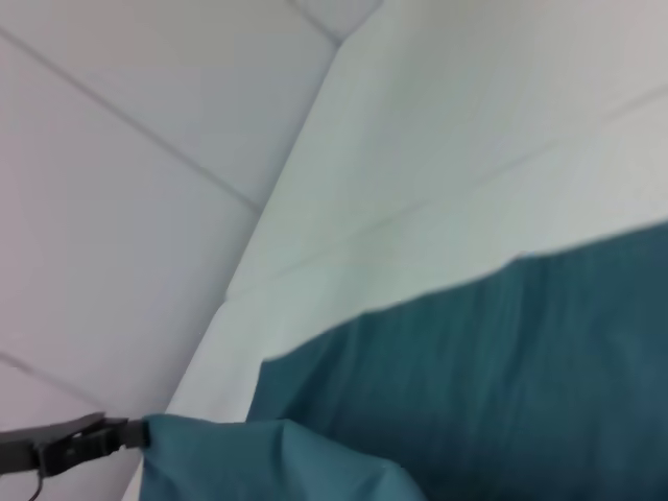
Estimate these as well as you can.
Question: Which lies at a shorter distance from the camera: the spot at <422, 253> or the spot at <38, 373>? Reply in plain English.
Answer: Between the spot at <422, 253> and the spot at <38, 373>, the one closer to the camera is the spot at <422, 253>.

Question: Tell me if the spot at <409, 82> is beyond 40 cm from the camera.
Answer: yes

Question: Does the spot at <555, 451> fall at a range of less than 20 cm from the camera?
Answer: no

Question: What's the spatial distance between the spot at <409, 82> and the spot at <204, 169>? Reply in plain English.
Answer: Going straight from the spot at <409, 82> to the spot at <204, 169> covers 39.7 cm.

